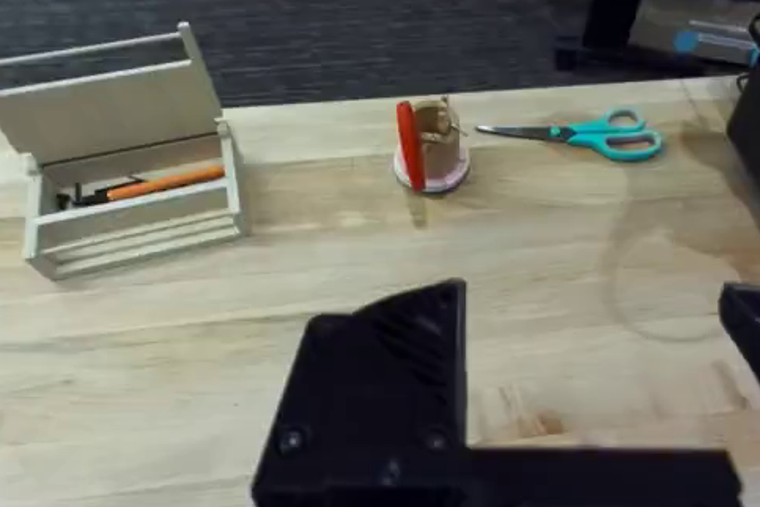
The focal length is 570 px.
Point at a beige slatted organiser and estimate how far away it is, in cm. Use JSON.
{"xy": [117, 123], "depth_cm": 54.6}
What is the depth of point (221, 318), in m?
0.52
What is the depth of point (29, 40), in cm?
198.7
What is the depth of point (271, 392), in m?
0.49
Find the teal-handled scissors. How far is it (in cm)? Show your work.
Location: (600, 136)
Edge pixels: (507, 135), (661, 135)
Span in the image = 661 - 507 = 154 px
Physical span: about 17.4 cm
Distance from the camera = focal length * physical span / span in the image = 570 * 17.4 / 154 = 64.4 cm
